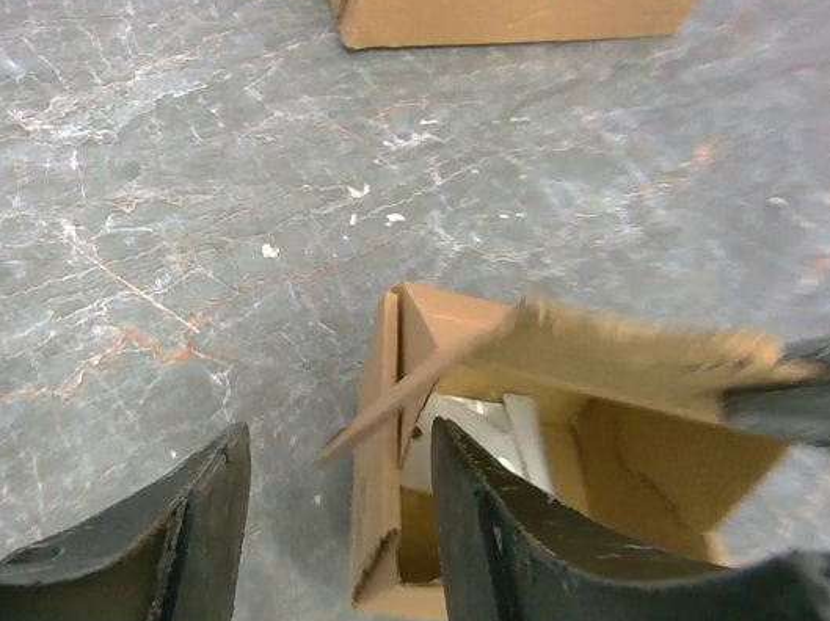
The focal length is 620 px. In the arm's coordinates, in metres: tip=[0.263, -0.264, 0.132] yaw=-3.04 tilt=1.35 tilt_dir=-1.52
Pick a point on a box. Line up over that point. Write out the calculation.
Box: at (382, 14)
Spot straight below the gripper: (280, 535)
Error right in the picture ≈ 0.041 m
Error up in the picture ≈ 0.293 m
Picture right, in the arm's axes = (cos(yaw), sin(yaw)) = (cos(-3.04), sin(-3.04)) = (-0.995, -0.101)
Picture up, in the arm's axes = (-sin(yaw), cos(yaw)) = (0.101, -0.995)
Move = error right × picture right + error up × picture up = 0.041 × (-0.995, -0.101) + 0.293 × (0.101, -0.995) = (-0.011, -0.296) m
Target = tip + move = (0.263, -0.264) + (-0.011, -0.296) = (0.252, -0.560) m
Length of the move = √((-0.011)² + (-0.296)²) = 0.296 m
Already lined up (within 0.02 m)? 0.296 ≥ 0.02, so no
